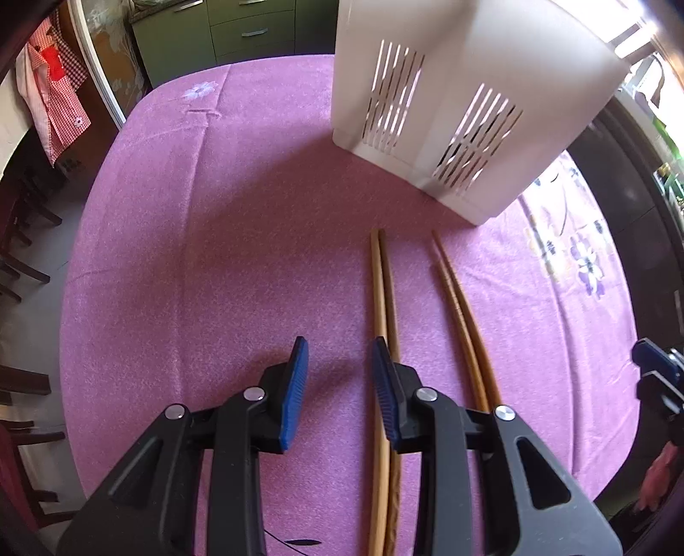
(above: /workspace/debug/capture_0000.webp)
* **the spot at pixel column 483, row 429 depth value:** 0.065 m
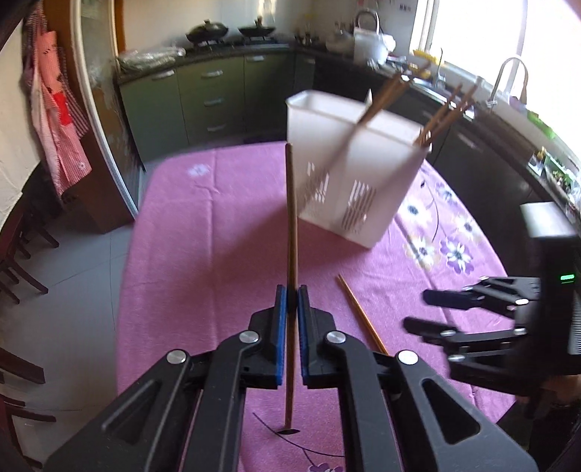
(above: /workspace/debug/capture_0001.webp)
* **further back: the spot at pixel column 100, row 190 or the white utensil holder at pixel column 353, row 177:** the spot at pixel column 100, row 190
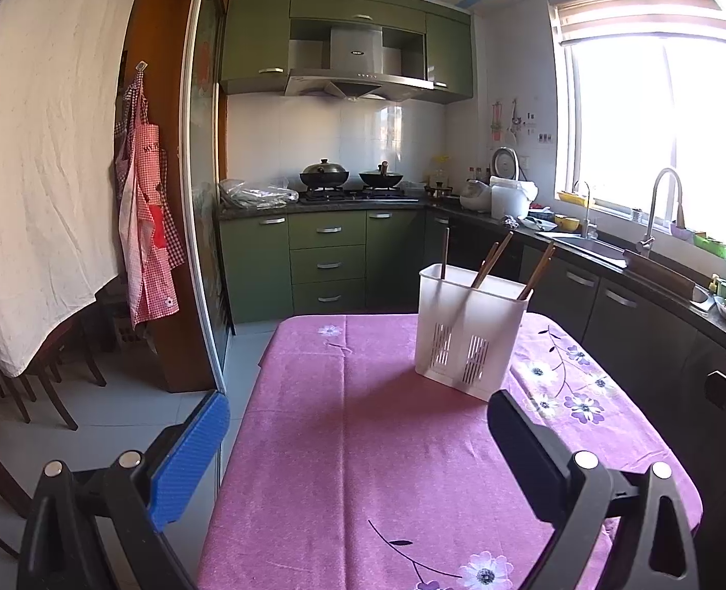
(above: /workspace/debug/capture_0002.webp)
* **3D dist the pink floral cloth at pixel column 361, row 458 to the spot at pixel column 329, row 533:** 0.102 m
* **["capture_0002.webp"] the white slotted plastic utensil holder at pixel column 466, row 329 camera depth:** 0.383 m
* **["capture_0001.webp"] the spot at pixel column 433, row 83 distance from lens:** 0.942 m
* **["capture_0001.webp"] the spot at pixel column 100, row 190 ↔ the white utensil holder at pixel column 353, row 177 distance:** 1.293 m
